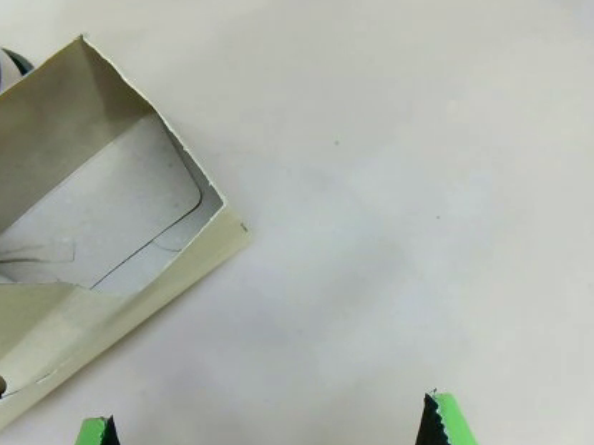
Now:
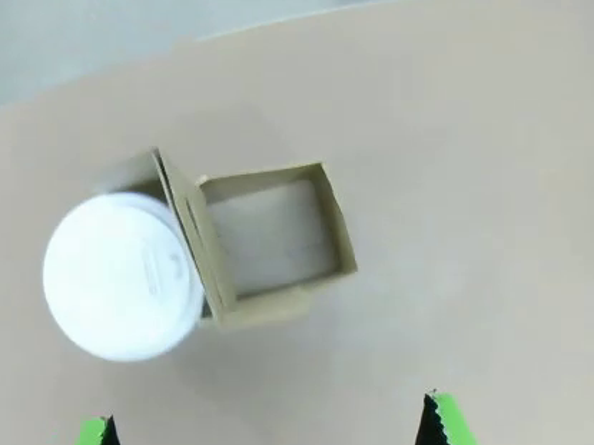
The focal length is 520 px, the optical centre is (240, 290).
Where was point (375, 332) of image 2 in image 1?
[352, 318]
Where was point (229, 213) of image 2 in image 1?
[49, 218]
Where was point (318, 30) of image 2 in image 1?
out of view
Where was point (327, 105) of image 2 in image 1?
[144, 6]
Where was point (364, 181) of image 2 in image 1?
[236, 80]
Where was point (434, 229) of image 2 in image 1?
[384, 107]
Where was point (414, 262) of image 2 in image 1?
[372, 172]
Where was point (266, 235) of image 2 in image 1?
[112, 227]
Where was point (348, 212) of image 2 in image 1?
[228, 137]
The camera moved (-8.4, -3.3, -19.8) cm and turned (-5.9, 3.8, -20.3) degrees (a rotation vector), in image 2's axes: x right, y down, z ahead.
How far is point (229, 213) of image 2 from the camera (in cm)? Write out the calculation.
Same point in image 1: (49, 218)
Lens distortion: too large to triangulate
Estimated depth ≈ 44.3 cm
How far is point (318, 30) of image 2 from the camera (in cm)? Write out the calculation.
Same point in image 1: out of view, so can't triangulate
Estimated depth ≈ 43.5 cm
